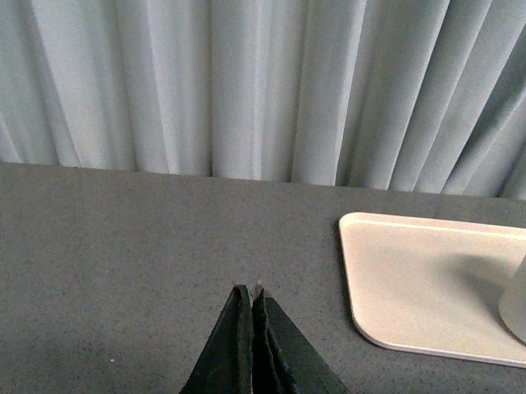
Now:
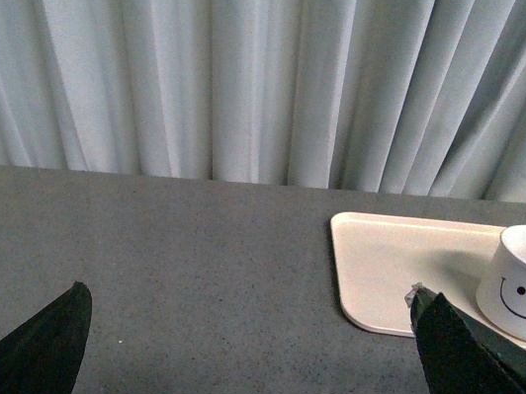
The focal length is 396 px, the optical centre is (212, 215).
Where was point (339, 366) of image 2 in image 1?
[352, 389]
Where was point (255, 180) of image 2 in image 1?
[258, 176]
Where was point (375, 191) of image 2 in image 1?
[385, 188]
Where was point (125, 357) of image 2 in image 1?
[116, 379]
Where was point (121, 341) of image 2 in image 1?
[113, 359]
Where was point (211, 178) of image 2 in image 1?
[210, 174]
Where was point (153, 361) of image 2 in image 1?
[148, 384]
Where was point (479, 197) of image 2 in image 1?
[494, 194]
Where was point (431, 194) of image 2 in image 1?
[445, 191]
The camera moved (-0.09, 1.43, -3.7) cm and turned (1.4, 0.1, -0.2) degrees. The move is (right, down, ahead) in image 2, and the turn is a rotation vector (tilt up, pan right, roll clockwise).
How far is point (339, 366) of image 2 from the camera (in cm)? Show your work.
Match in image 1: (352, 389)
Lens distortion: small
Corrected for the turn = (352, 389) rotated by (-1.4, -0.1, 0.2) degrees = (352, 401)
Disparity in y = 401 - 366 = 35 px
Pixels from centre = 401 - 215 = 186 px
Depth = (focal length · move down - pixels from centre · move ahead) / disparity = (396 · 1.43 - 186 · (-3.7)) / 35 = (566.28 - (-688.2)) / 35 = 1254.48 / 35 = 35.8 cm
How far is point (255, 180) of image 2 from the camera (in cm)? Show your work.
Match in image 1: (258, 176)
Lens distortion: small
Corrected for the turn = (258, 176) rotated by (-1.4, -0.1, 0.2) degrees = (257, 186)
Disparity in y = 186 - 180 = 6 px, too small to triangulate
Depth ≈ 70.0 cm
